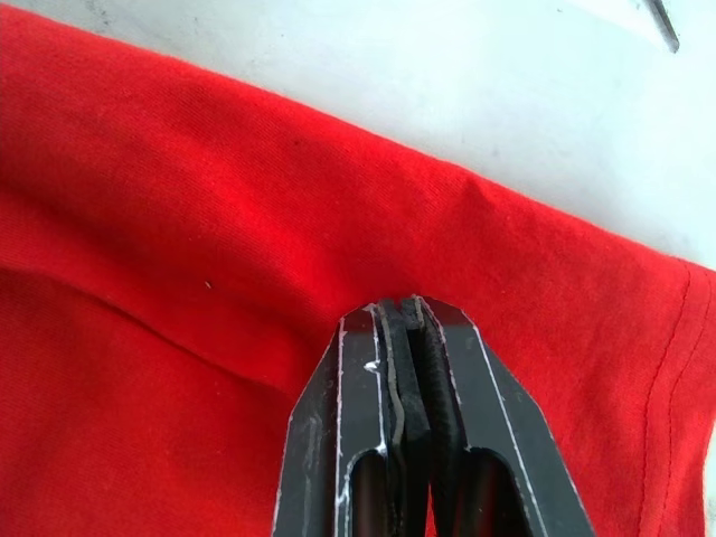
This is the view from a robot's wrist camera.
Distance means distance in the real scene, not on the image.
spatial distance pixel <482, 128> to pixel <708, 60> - 0.078 m
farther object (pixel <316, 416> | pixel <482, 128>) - pixel <482, 128>
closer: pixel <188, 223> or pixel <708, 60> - pixel <188, 223>
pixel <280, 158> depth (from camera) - 0.088 m
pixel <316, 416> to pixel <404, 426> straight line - 0.013 m
